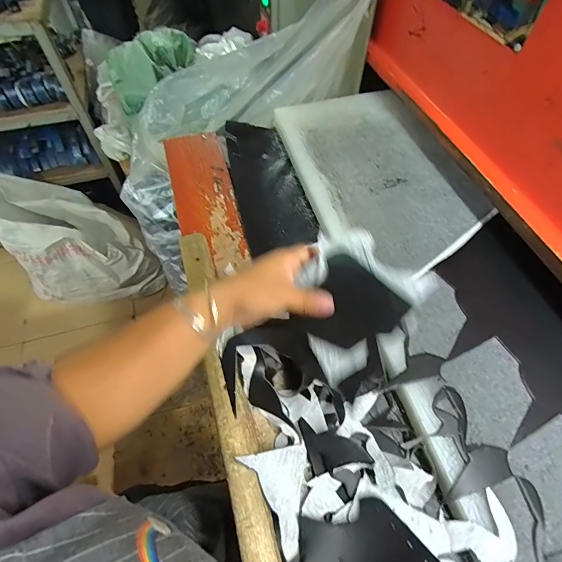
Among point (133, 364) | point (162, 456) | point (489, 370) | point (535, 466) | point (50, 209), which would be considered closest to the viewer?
point (133, 364)

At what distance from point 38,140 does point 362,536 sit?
1.681 meters

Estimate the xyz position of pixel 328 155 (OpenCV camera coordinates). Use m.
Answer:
(0.092, -0.244, 0.661)

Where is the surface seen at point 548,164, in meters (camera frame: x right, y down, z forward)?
(0.355, -0.155, 0.450)

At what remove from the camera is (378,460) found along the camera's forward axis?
15.15 inches

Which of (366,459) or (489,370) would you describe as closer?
(366,459)

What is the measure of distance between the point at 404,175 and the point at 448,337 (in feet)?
1.055

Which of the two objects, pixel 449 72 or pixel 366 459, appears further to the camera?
pixel 449 72

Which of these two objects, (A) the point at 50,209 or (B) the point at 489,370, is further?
(A) the point at 50,209

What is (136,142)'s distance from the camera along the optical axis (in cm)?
82.1

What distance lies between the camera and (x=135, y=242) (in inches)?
56.52

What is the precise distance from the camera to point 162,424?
1252mm

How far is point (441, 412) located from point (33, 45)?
158.7cm

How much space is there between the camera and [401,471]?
0.381 metres

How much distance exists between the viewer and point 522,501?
1.193 ft

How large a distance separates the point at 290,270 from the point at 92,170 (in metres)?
1.432

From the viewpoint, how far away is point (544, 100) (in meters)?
0.433

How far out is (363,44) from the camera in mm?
723

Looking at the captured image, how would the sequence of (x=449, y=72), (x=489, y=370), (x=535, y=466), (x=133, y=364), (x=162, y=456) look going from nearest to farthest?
(x=133, y=364) < (x=535, y=466) < (x=489, y=370) < (x=449, y=72) < (x=162, y=456)

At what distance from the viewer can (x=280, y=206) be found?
0.639 meters

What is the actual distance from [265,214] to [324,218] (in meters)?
0.108

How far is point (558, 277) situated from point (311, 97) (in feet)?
1.938

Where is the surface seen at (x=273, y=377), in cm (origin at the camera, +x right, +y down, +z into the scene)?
(-1.0, 12.7, 44.8)
